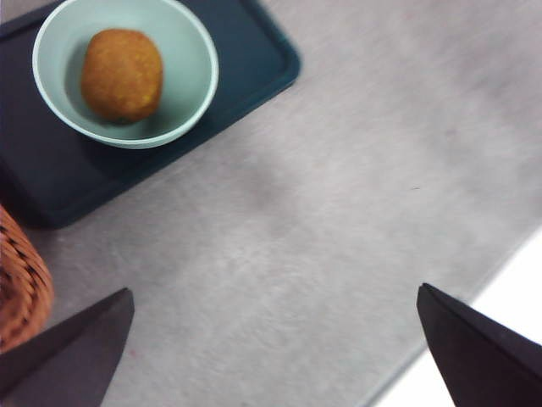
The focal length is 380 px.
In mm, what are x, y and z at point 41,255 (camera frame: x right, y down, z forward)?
(-173, 38, 284)

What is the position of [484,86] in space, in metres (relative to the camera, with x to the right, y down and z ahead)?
(0.222, -0.126, 0.414)

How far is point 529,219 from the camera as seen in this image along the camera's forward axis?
388mm

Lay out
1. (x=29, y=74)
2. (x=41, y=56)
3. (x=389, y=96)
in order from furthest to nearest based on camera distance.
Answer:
1. (x=389, y=96)
2. (x=29, y=74)
3. (x=41, y=56)

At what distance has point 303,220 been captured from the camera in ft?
1.101

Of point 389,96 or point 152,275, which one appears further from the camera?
point 389,96

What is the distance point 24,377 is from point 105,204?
0.244 metres

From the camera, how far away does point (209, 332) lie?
11.77 inches

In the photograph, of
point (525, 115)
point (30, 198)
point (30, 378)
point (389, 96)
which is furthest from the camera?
point (525, 115)

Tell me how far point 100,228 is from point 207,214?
81 mm

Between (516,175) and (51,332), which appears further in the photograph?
(516,175)

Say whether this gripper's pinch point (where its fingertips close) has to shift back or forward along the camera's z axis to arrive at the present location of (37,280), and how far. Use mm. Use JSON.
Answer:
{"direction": "forward", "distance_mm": 101}

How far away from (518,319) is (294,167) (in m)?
0.250

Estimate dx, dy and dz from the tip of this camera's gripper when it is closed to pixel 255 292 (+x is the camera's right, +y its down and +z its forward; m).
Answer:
(-0.019, 0.042, 0.190)

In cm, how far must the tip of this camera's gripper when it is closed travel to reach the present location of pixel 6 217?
19.3

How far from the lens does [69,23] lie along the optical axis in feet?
0.922

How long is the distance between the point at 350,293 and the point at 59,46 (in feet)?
0.972

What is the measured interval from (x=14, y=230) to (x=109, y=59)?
133 millimetres

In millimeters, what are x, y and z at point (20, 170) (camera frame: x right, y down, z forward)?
(-193, -25, 291)

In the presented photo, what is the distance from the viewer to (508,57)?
43.0 cm

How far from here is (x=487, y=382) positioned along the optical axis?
0.287 ft

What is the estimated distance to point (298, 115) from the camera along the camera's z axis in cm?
35.8

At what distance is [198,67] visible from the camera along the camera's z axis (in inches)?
11.92

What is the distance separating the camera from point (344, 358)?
1.041 ft

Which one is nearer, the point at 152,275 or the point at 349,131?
the point at 152,275

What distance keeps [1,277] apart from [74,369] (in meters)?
0.211

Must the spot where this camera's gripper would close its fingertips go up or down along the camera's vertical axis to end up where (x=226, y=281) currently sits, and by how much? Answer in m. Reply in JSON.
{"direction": "down", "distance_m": 0.033}
